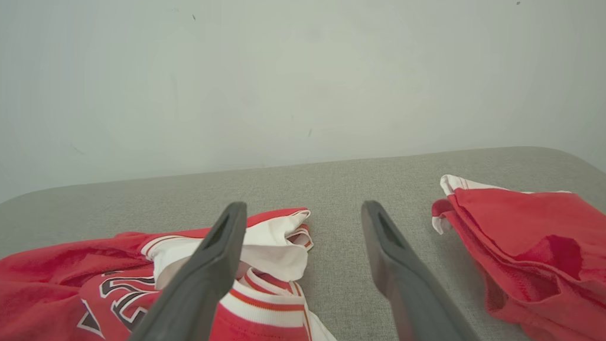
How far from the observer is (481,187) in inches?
9.41

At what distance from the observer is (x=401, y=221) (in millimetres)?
300

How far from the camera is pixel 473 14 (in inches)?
18.53

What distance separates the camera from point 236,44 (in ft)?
1.755

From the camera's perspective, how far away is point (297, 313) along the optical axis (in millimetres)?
163

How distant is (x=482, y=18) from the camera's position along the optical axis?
47.2cm

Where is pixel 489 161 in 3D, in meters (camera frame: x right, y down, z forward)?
(0.270, -0.013, 0.407)

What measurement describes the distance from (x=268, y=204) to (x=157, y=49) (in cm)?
40.6

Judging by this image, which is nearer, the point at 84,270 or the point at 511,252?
the point at 511,252

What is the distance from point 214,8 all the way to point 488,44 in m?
0.481

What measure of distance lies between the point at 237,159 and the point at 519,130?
58.4 centimetres

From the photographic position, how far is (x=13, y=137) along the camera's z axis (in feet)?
2.247

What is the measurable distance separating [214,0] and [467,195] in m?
0.506

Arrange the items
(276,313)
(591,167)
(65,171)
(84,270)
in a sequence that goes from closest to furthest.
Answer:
(276,313), (84,270), (591,167), (65,171)

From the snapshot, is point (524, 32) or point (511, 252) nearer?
point (511, 252)

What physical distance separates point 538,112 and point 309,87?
0.444m

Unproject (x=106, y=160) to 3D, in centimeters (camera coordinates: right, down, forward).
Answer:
(-46.2, -2.4, 68.8)

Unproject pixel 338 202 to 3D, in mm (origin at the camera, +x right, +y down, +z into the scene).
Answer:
(42, 38, 346)

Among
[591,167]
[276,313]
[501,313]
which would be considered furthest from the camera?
[591,167]

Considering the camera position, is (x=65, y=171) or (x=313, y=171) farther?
(x=65, y=171)

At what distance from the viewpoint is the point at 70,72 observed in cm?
59.4

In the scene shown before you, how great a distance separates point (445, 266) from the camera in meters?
0.245

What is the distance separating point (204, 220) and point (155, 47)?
0.392m
